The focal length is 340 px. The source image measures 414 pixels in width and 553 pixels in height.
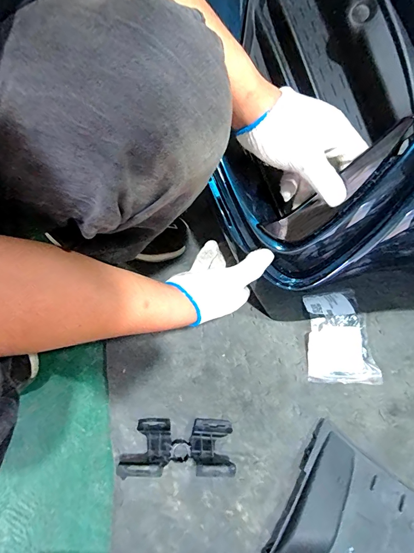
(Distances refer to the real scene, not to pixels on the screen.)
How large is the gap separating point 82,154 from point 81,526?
50.9 cm

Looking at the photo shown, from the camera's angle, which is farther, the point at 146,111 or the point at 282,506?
the point at 282,506

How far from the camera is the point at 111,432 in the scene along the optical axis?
1.703ft

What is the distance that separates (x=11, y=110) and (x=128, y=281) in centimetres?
17.2

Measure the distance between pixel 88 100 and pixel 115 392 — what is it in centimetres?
44.9

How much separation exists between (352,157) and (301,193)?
3.01 inches

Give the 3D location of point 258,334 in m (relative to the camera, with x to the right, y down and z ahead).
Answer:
(0.086, 0.096, 0.560)

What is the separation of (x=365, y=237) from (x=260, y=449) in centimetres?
33.4

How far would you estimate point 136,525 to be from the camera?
466 mm

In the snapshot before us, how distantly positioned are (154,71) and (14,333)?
20.5 cm

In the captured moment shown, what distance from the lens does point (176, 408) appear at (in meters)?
0.52

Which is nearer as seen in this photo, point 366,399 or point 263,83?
point 263,83

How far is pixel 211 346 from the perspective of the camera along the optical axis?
0.56 meters

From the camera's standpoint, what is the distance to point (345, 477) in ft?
1.51

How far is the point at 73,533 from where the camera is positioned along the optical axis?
47.1 cm

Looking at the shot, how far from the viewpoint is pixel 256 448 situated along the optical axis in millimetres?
494

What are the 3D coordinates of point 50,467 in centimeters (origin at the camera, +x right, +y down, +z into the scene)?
(-23.6, 28.7, 50.7)

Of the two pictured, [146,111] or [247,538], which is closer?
[146,111]

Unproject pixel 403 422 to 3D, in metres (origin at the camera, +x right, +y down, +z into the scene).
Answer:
(0.293, 0.217, 0.501)

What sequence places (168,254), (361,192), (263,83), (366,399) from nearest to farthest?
(263,83), (361,192), (366,399), (168,254)

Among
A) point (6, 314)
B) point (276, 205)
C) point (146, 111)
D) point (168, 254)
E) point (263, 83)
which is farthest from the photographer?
point (168, 254)

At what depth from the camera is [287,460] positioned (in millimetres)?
486

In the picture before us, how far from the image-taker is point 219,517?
1.503 feet
